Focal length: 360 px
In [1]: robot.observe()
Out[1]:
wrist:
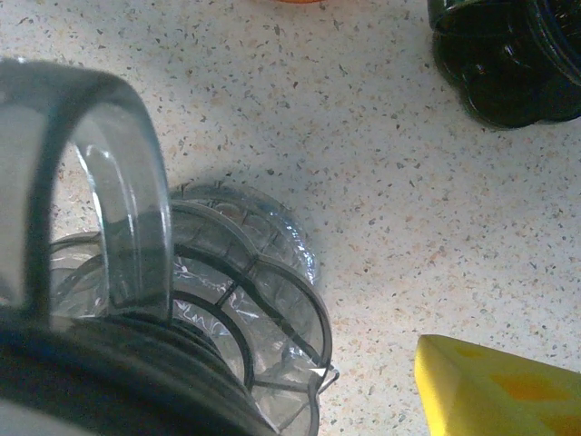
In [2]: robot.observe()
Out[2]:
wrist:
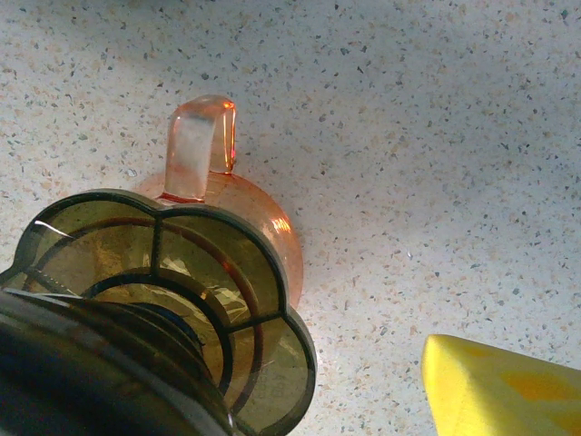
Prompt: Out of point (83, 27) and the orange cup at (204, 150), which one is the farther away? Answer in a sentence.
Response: When point (83, 27) and the orange cup at (204, 150) are compared by camera distance, the farther is point (83, 27).

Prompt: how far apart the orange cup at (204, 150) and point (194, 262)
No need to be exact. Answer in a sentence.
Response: The Euclidean distance from the orange cup at (204, 150) to point (194, 262) measures 4 centimeters.

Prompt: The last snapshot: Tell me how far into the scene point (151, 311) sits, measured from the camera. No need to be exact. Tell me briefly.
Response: Point (151, 311) sits 9 centimeters from the camera.

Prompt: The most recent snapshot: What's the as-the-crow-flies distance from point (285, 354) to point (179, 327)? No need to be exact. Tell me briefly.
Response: Point (285, 354) and point (179, 327) sit about 3 centimeters from each other.

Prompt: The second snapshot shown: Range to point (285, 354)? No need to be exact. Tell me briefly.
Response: The range from the camera to point (285, 354) is 10 centimeters.

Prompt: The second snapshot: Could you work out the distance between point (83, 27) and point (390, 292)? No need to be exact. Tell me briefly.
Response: As the crow flies, point (83, 27) to point (390, 292) is 21 centimeters.

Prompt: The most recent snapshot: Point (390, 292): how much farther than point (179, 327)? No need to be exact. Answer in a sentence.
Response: The camera's distance to point (390, 292) is greater than its distance to point (179, 327) by 10 centimeters.

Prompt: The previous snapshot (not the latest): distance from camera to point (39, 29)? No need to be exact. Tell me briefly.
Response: Along the camera's viewing axis, point (39, 29) is 19 centimeters out.

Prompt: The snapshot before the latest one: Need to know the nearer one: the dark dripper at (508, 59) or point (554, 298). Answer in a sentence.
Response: Out of the dark dripper at (508, 59) and point (554, 298), closest to the camera is the dark dripper at (508, 59).

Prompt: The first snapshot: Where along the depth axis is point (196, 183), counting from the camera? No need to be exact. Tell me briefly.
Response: The camera is separated from point (196, 183) by 20 centimeters.

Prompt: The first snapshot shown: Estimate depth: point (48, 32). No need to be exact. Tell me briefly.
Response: Along the camera's viewing axis, point (48, 32) is 19 centimeters out.

